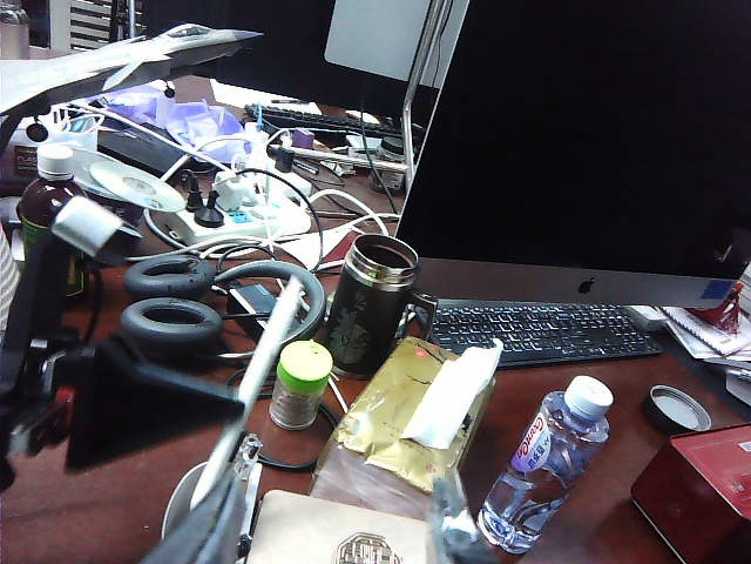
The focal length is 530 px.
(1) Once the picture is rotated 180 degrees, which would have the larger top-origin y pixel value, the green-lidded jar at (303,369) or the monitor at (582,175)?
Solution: the monitor
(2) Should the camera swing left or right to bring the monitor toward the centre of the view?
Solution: right
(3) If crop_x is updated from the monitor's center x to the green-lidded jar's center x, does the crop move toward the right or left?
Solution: left
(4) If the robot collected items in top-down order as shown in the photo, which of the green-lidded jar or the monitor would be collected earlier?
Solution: the monitor
